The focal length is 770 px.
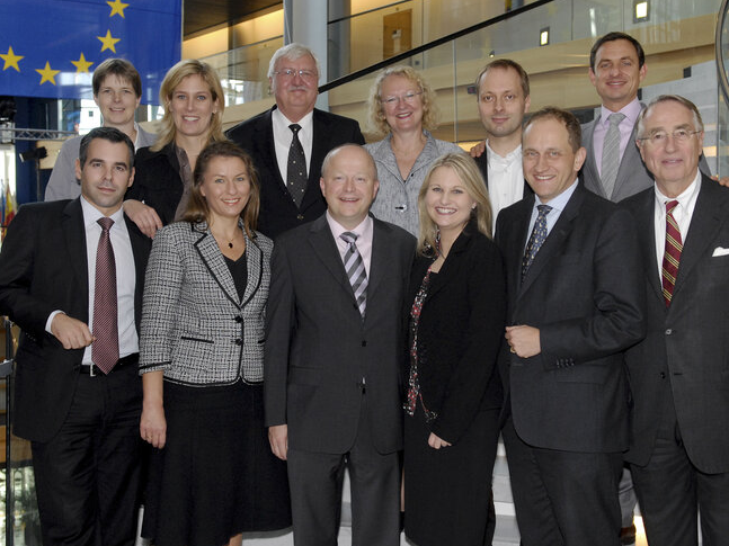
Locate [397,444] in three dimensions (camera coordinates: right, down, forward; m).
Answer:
(0.12, 0.61, 2.74)

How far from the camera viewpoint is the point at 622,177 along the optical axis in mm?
3417

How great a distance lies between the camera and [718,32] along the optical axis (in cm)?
430

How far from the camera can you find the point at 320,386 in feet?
8.91

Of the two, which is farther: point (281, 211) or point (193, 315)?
point (281, 211)

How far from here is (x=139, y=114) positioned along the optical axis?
11300 mm

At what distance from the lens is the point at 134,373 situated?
287 centimetres

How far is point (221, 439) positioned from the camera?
2.79 m

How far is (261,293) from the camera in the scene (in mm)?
2857

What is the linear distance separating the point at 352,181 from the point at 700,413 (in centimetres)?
140

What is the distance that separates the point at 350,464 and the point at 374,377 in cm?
33

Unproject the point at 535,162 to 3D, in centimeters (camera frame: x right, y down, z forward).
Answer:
(57, -37, 258)

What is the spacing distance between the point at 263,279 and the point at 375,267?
433mm

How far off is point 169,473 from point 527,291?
55.9 inches

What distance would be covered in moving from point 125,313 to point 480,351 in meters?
1.33

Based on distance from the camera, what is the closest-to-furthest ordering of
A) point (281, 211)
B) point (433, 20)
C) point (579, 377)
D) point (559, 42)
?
point (579, 377) → point (281, 211) → point (559, 42) → point (433, 20)

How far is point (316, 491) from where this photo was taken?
8.94 feet

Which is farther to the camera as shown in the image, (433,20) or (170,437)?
(433,20)

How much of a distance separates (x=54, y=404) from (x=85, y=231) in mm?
640

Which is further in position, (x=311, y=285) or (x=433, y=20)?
(x=433, y=20)

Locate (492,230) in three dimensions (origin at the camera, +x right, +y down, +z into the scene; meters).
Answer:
(0.50, -0.17, 2.98)

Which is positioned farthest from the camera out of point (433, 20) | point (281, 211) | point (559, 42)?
point (433, 20)

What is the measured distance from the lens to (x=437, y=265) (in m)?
2.74
